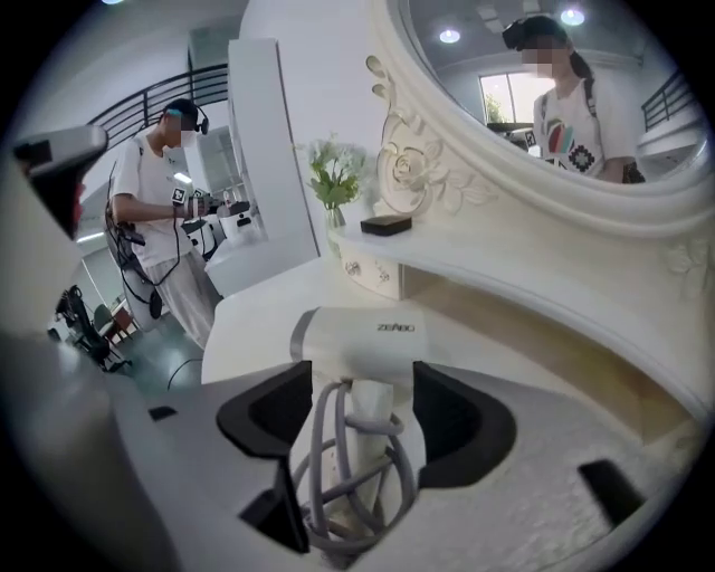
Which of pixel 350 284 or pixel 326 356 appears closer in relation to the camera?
pixel 326 356

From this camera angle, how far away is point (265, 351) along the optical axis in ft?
0.69

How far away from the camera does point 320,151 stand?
26.6cm

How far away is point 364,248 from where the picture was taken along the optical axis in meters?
0.24

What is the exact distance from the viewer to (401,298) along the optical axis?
0.845 feet

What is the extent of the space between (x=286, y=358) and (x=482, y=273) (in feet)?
0.80

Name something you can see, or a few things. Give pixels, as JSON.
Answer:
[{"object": "white hair dryer", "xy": [359, 342]}]

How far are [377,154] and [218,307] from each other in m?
0.49

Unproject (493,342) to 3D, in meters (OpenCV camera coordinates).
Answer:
(0.161, 0.075, 0.165)

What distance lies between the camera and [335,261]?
434 millimetres

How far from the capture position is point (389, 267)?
0.24 metres

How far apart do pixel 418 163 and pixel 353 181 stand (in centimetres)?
15.4

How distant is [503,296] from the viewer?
116 millimetres

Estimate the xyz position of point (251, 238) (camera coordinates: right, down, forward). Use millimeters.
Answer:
(-754, -293, 1036)

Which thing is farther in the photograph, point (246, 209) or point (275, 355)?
point (246, 209)

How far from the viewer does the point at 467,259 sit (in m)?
0.15

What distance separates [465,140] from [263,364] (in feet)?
1.30

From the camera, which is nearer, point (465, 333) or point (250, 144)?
point (465, 333)
